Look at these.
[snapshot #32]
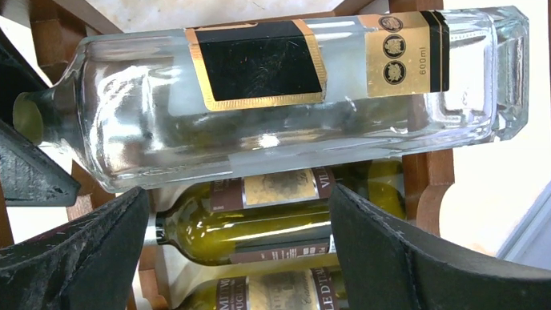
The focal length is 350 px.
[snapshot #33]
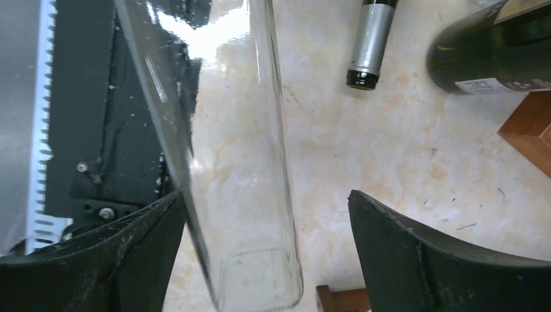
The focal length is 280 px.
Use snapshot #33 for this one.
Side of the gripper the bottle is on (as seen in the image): right
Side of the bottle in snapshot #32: left.
